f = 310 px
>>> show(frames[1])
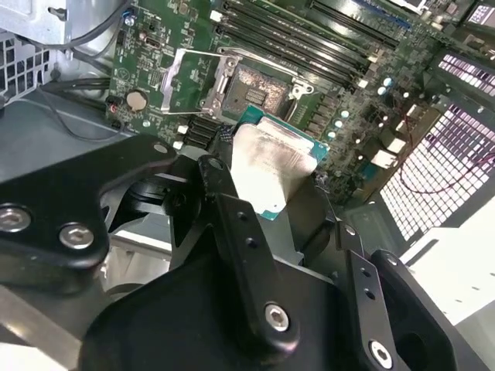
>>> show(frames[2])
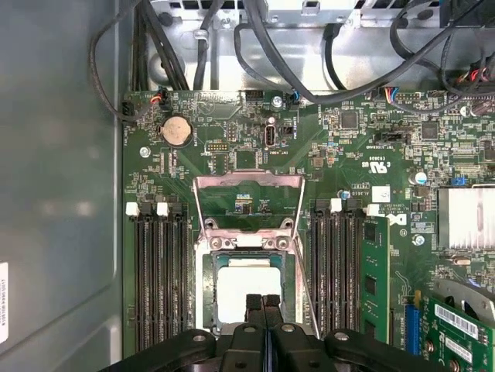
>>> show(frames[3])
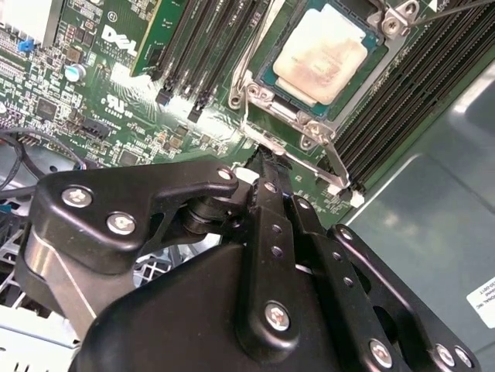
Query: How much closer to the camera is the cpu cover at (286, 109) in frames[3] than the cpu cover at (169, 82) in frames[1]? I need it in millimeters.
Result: 118 millimeters
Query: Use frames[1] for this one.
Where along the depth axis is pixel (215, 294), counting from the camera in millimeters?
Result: ~68 millimeters
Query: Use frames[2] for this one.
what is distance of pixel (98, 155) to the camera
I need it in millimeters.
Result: ~190 millimeters
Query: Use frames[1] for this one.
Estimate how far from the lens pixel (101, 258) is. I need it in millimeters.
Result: ~61 millimeters
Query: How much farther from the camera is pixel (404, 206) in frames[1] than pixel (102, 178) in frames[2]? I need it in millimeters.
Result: 98 millimeters
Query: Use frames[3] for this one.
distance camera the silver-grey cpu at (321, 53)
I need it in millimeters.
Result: ~170 millimeters
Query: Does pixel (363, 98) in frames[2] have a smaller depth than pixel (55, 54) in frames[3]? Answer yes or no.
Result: No
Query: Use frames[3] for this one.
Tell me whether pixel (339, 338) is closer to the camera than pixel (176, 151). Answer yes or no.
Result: Yes
